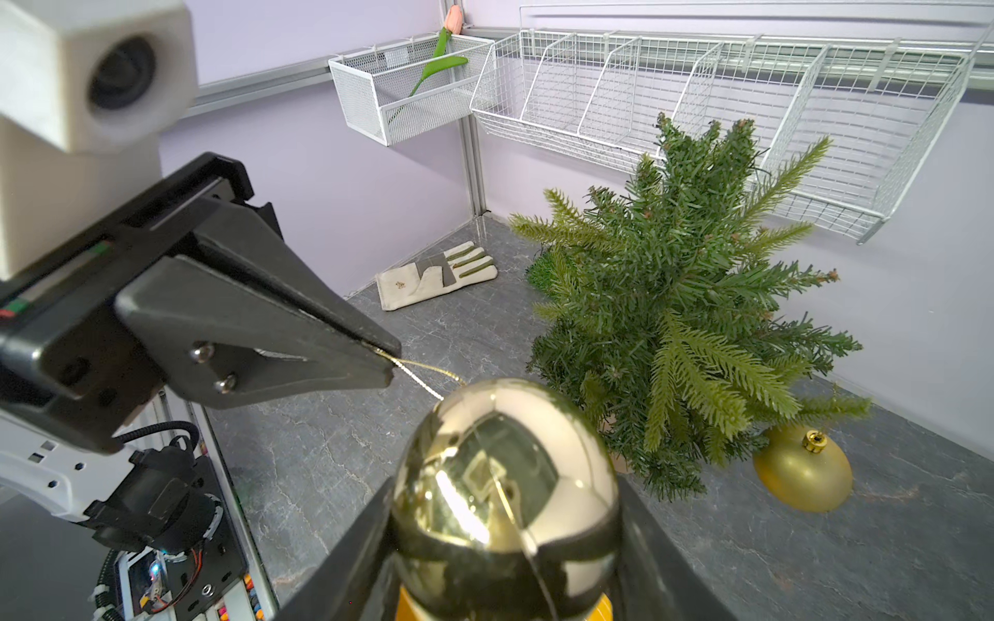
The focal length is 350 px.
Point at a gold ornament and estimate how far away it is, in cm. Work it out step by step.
Location: (802, 464)
Edges: (788, 505), (821, 431)
Size in pixels = √((821 - 788)² + (505 - 431)²) = 81 px
Real size ≈ 5.6 cm
Depth = focal length × real size / size in pixels = 350 × 5.6 / 81 = 24.2 cm
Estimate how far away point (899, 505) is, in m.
0.417
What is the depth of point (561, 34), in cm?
57.4
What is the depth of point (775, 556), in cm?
39.4
